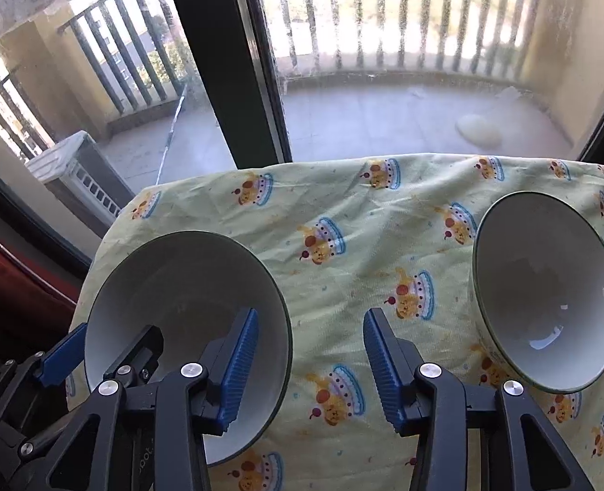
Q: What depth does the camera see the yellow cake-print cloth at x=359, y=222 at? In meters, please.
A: 0.224m
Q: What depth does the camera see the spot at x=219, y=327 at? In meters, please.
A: 0.163m
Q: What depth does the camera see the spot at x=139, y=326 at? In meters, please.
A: 0.154m
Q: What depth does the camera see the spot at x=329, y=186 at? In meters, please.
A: 0.245m
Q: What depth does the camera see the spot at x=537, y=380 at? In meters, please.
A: 0.105m
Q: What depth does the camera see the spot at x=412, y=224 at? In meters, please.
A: 0.216m
